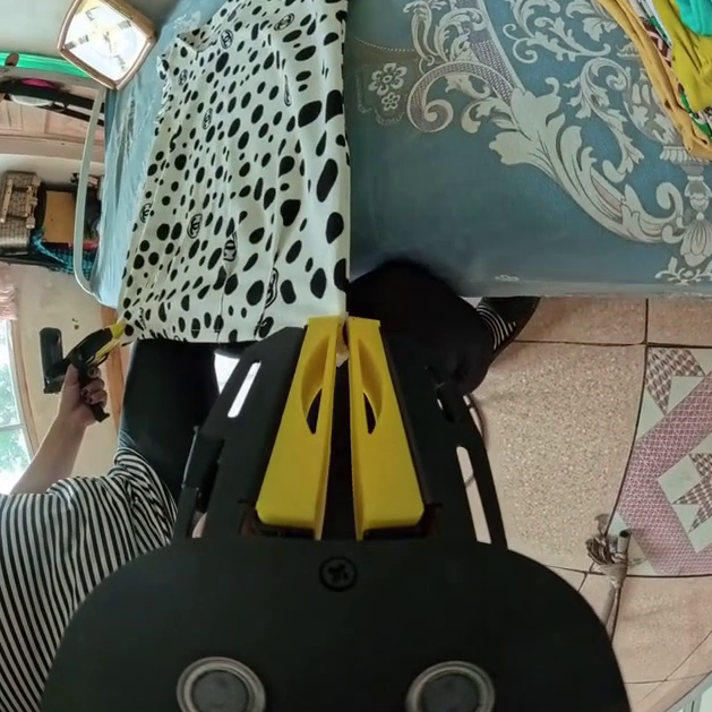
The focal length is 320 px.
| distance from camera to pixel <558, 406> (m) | 0.67 |
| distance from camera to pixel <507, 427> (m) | 0.76 |
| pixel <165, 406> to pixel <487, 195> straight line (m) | 0.54 |
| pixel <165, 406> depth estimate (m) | 0.47 |
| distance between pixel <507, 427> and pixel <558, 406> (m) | 0.14 |
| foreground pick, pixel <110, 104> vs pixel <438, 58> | pixel <438, 58> |
